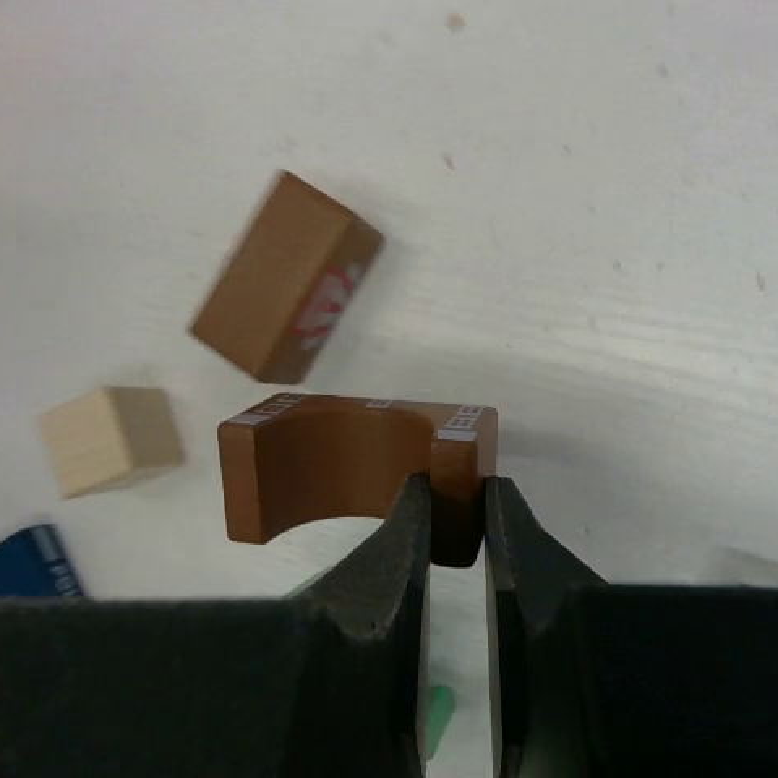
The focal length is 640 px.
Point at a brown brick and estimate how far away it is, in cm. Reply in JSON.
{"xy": [287, 276], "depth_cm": 19.0}
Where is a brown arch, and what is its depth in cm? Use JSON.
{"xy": [329, 470], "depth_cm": 15.9}
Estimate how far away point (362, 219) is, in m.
0.19
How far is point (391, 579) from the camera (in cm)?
8.6
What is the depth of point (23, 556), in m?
0.23
